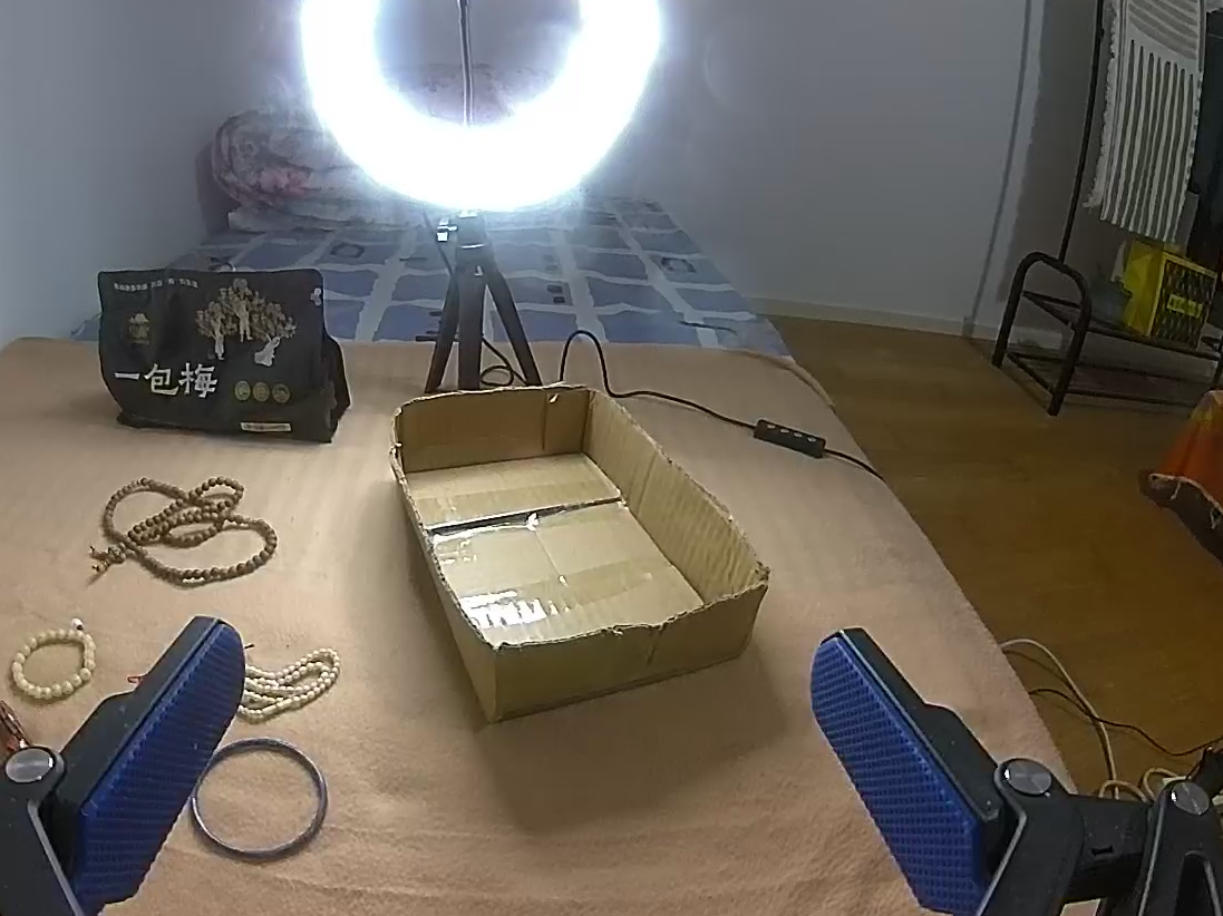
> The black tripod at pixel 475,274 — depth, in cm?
Close to 56.0 centimeters.
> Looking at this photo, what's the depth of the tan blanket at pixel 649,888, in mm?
Around 257 millimeters.
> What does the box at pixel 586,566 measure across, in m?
Something like 0.183 meters.
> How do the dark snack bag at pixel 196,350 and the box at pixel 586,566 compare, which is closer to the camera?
It's the box.
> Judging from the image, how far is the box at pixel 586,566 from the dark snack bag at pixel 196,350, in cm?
Around 38.7 centimeters.
